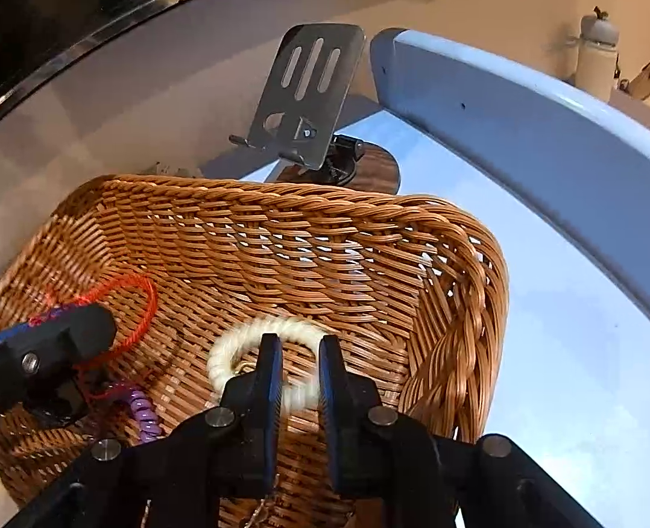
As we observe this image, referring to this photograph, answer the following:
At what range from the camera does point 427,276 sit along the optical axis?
0.15 m

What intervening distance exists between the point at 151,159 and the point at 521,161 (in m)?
0.30

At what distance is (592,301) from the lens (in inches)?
6.49

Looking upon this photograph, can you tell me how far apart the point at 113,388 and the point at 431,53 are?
0.29 metres

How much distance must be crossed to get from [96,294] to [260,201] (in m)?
0.16

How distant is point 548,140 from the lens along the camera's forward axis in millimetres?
175

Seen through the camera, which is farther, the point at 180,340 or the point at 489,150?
the point at 489,150

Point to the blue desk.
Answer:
(603,363)

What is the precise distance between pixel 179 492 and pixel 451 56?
0.26 meters

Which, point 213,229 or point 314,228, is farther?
point 213,229

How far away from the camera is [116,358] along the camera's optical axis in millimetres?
189

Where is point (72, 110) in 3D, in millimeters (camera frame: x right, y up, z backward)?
(-212, 129, -241)

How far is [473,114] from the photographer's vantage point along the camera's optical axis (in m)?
0.22

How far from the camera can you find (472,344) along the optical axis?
0.10m

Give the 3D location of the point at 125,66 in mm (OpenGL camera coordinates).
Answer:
(-162, 162, -241)

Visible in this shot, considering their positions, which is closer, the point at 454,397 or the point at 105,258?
the point at 454,397

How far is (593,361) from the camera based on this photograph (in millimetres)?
146

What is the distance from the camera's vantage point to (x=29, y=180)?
25.4 centimetres
